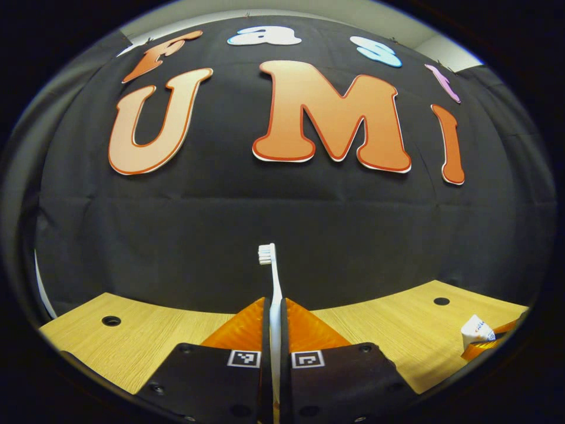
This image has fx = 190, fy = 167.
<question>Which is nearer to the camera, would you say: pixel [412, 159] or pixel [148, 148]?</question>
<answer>Pixel [148, 148]</answer>
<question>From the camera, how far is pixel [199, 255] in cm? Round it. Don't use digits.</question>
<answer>Thirty-seven centimetres</answer>
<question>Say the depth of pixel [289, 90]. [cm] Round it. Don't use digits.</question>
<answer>Thirty-four centimetres</answer>
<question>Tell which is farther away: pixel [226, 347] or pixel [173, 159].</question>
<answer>Pixel [173, 159]</answer>
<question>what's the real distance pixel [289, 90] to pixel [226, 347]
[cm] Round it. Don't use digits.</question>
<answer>Forty-seven centimetres</answer>
